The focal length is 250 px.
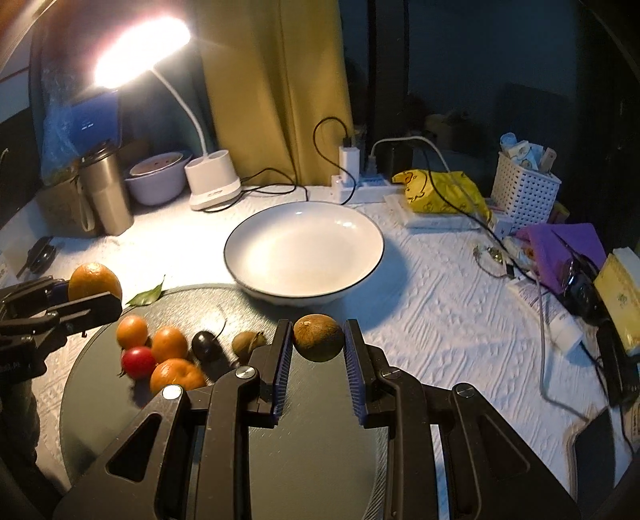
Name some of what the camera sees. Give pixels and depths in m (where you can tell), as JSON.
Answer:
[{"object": "desk lamp", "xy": [140, 52]}, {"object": "dark round tray", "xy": [312, 432], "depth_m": 0.141}, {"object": "small brownish fruit", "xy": [319, 337], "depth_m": 0.107}, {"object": "empty white bowl", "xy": [244, 240], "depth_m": 0.294}, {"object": "red tomato", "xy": [138, 362], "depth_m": 0.151}, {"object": "table", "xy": [432, 304], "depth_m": 0.227}]

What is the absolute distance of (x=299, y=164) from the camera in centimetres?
44.2

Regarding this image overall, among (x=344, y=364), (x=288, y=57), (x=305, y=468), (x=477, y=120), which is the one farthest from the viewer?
(x=477, y=120)

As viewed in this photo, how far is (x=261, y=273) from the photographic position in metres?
0.266

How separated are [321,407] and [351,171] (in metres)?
0.347

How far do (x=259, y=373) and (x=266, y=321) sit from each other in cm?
14.5

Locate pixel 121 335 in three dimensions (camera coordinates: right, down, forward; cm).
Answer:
(-17.9, 6.8, 16.6)

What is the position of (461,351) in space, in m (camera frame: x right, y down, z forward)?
(0.129, 0.081, 0.183)

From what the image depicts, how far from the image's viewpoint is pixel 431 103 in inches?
15.34

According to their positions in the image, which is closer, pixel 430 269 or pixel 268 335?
pixel 268 335

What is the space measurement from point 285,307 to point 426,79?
1.597 ft

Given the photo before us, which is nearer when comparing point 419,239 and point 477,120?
point 419,239

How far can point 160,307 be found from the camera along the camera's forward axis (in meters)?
0.228

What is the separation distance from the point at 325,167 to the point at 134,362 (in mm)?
415

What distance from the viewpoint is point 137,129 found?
40.7 cm

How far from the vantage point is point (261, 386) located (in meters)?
0.074

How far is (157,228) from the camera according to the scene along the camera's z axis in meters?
0.359

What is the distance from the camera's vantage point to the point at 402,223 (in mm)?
325
